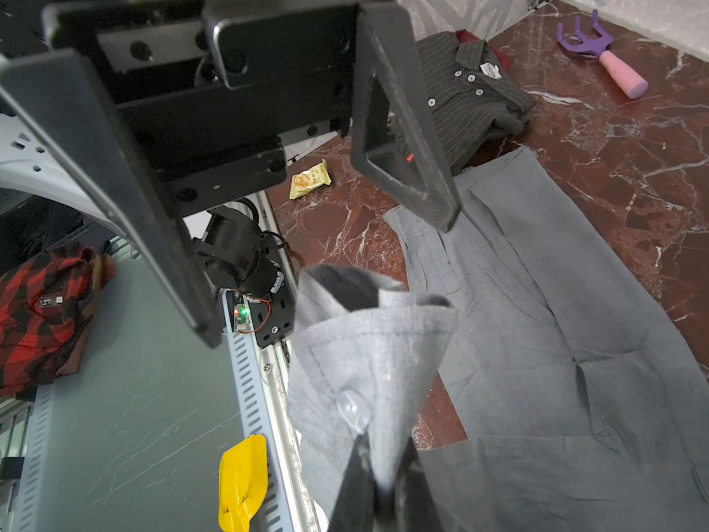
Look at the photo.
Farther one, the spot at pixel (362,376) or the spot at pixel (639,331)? the spot at pixel (639,331)
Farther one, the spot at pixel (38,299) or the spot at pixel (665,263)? the spot at pixel (38,299)
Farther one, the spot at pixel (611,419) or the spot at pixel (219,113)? the spot at pixel (611,419)
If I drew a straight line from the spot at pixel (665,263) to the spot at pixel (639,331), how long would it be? 10.7 cm
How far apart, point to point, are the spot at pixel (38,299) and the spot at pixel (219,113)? 73.2 cm
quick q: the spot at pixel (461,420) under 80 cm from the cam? yes
